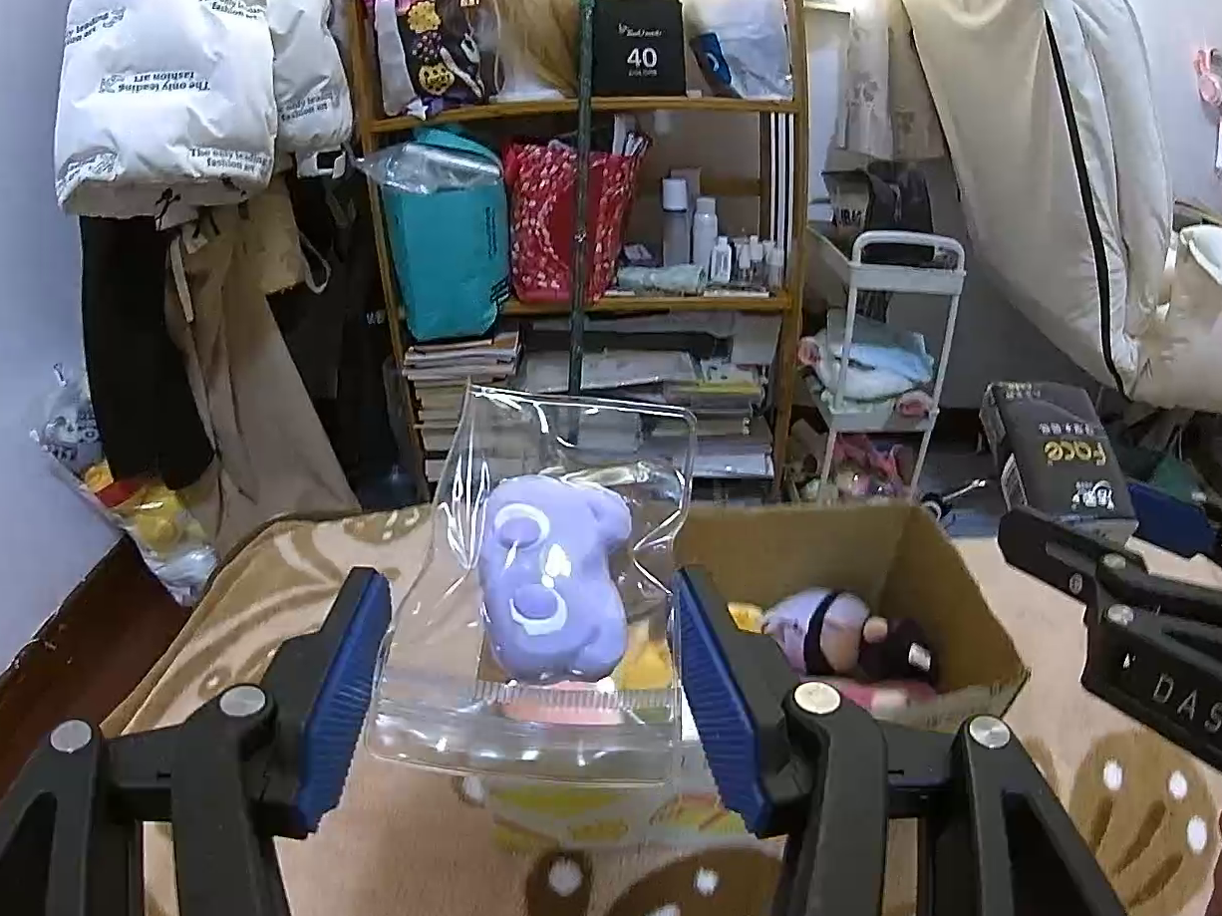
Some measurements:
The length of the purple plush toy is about 40 millimeters.
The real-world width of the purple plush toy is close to 26 millimeters.
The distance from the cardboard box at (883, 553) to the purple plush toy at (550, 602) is 304 millimeters.
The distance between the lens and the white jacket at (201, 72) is 552 millimeters.
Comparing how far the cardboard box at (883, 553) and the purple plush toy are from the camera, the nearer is the purple plush toy.
